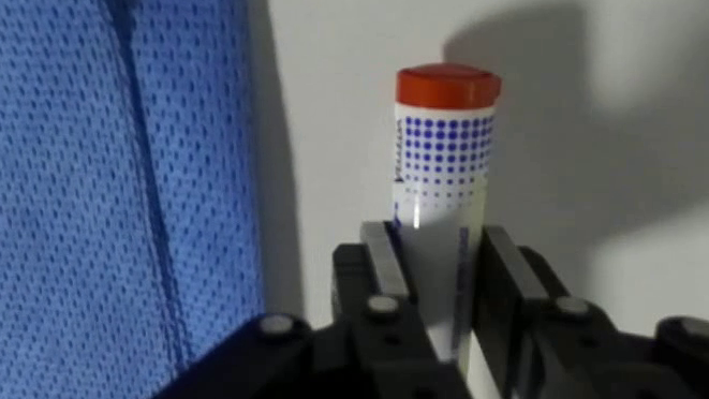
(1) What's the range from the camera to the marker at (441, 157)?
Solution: The camera is 15.6 centimeters from the marker at (441, 157).
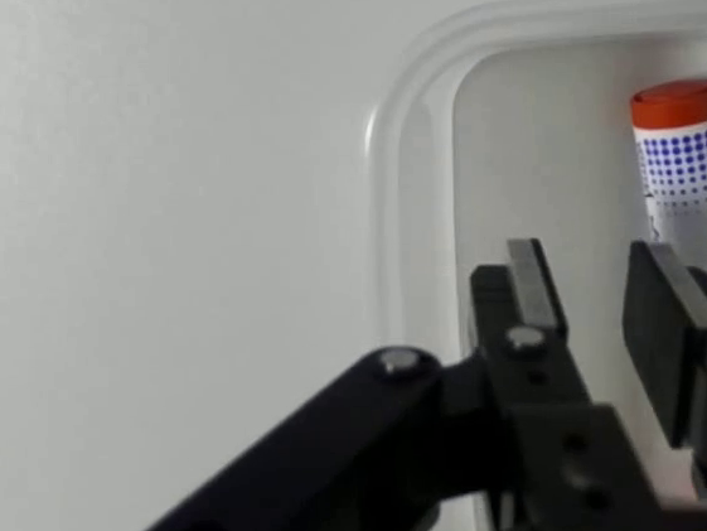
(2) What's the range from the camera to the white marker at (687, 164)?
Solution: The camera is 19.1 centimeters from the white marker at (687, 164).
